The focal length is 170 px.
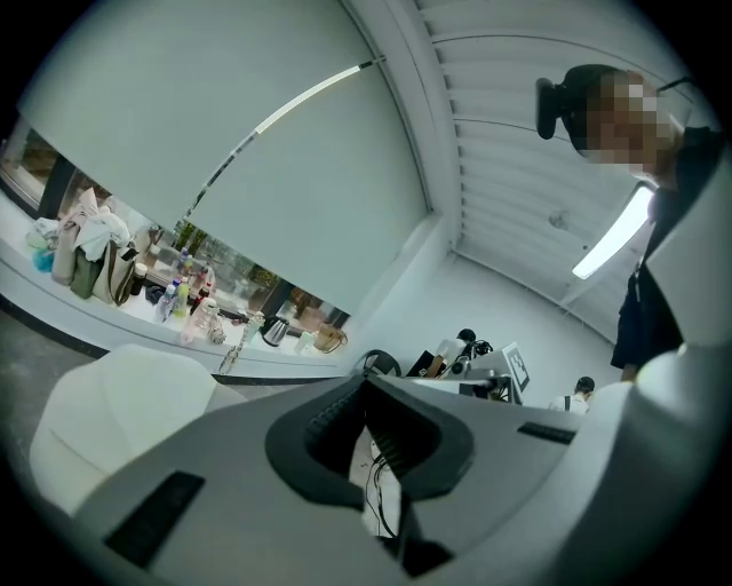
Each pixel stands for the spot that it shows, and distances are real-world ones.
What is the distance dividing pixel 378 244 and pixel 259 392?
160.5cm

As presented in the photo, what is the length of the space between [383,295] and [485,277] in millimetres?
1706

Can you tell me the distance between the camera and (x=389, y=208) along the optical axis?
1.486m

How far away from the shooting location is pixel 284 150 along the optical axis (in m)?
0.717

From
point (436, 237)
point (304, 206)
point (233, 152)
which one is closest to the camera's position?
point (233, 152)

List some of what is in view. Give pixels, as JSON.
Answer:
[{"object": "chair", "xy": [114, 400]}]

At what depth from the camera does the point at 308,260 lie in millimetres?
1151

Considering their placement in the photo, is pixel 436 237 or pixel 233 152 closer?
pixel 233 152

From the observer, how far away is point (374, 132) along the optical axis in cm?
100.5

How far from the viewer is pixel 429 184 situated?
1.665 metres

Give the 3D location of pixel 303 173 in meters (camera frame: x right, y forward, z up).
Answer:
(-0.354, 0.854, 0.682)

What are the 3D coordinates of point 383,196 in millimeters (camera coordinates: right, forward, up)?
(160, 1365, 815)

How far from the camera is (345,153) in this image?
3.155 feet

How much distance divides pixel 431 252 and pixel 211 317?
220.3 cm

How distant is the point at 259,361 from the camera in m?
1.023

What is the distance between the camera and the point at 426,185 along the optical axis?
168.9 cm

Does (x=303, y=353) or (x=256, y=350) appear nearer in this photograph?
(x=256, y=350)

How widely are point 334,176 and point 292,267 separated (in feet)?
2.156
